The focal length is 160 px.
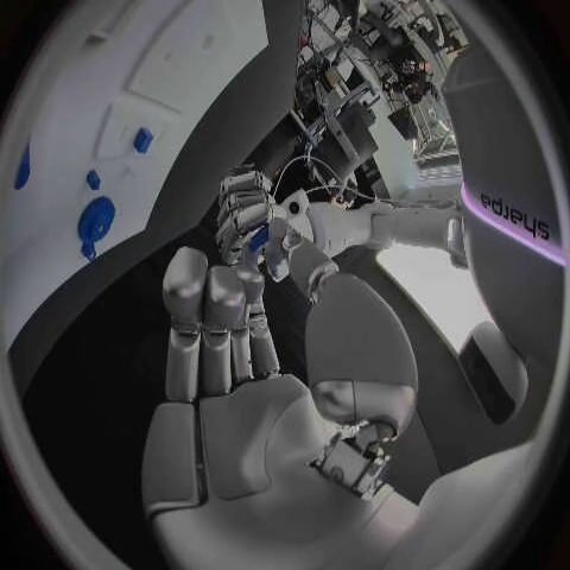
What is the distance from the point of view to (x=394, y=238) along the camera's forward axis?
340 millimetres

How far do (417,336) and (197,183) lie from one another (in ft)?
6.767

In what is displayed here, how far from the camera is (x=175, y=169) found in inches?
9.75

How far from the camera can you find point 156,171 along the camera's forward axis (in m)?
0.199

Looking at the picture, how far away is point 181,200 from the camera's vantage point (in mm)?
374

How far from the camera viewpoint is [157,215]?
306 mm

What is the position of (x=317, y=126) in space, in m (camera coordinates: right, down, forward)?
(0.274, -0.936, 0.943)

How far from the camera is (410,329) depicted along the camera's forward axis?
1412 millimetres

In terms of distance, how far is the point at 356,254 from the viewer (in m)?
2.622

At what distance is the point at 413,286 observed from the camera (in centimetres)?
152.1

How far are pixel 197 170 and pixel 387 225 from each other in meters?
0.492

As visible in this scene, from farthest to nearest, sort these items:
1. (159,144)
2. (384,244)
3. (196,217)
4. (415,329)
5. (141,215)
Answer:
(415,329)
(196,217)
(384,244)
(141,215)
(159,144)

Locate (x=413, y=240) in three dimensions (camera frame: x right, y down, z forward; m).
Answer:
(0.327, -0.087, 0.306)

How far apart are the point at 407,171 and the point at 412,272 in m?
2.313

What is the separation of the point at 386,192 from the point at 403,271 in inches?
83.07

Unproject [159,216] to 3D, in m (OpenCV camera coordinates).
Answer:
(-0.306, -0.138, 0.322)

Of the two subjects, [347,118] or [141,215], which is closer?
[141,215]

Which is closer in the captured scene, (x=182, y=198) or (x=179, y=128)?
(x=179, y=128)

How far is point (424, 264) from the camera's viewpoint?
1.502 m

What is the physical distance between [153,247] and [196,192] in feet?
0.642

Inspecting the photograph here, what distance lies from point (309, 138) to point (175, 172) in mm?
1021

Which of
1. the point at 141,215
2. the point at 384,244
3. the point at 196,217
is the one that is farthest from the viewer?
the point at 196,217

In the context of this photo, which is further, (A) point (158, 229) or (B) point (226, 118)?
(A) point (158, 229)
